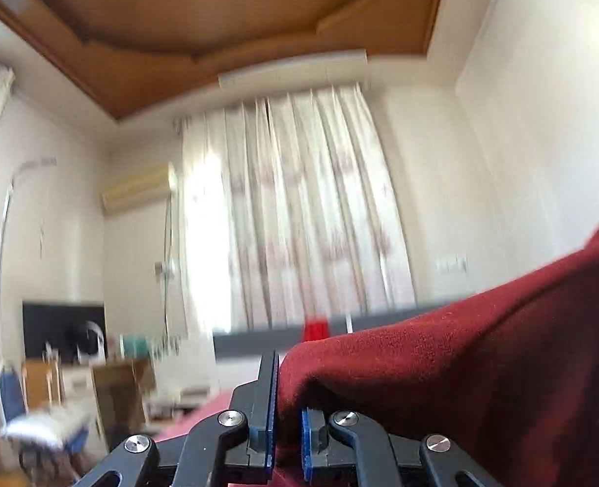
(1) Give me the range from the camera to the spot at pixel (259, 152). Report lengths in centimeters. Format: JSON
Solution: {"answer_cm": 239.4}
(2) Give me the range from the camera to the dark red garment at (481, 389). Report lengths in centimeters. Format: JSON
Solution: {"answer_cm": 9.4}
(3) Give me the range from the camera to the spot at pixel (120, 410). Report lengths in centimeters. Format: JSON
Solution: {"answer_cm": 172.1}
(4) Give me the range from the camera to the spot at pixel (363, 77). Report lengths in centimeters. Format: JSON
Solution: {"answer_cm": 242.7}
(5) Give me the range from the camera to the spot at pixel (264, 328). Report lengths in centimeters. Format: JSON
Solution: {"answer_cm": 203.5}
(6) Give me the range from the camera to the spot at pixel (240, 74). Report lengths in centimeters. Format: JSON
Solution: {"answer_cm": 219.5}
